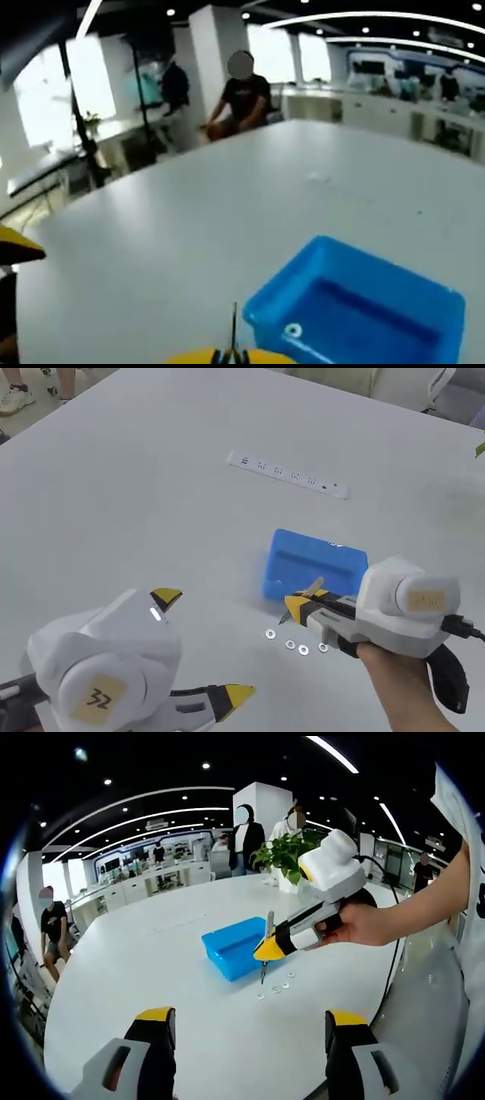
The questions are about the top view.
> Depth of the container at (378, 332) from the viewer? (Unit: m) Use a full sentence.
Relative to the camera, the container at (378, 332) sits at a depth of 0.174 m.
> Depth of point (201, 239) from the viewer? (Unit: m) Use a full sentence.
Relative to the camera, point (201, 239) sits at a depth of 0.345 m.
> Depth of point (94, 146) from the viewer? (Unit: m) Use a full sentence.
Relative to the camera, point (94, 146) sits at a depth of 0.766 m.
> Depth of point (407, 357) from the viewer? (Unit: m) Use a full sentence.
Relative to the camera, point (407, 357) sits at a depth of 0.141 m.
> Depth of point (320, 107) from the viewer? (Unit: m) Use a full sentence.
Relative to the camera, point (320, 107) sits at a depth of 3.158 m.
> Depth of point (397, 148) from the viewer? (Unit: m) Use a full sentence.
Relative to the camera, point (397, 148) sits at a depth of 0.676 m.
